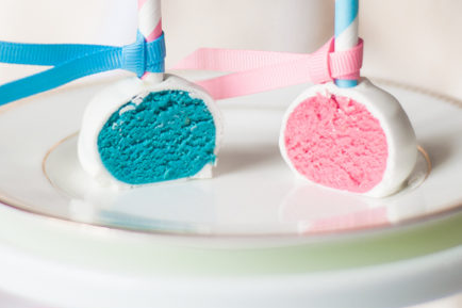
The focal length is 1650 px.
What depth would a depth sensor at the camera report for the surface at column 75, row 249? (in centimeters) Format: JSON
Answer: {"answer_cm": 38.6}
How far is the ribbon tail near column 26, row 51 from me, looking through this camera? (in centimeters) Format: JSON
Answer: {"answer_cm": 44.3}
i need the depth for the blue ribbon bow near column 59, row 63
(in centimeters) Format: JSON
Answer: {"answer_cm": 44.4}
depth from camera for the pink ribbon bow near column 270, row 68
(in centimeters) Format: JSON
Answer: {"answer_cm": 43.6}
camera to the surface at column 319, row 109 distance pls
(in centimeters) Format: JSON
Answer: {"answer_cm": 42.1}
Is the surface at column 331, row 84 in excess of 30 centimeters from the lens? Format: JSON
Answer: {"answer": true}
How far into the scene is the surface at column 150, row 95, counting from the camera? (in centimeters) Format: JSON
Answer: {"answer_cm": 42.1}
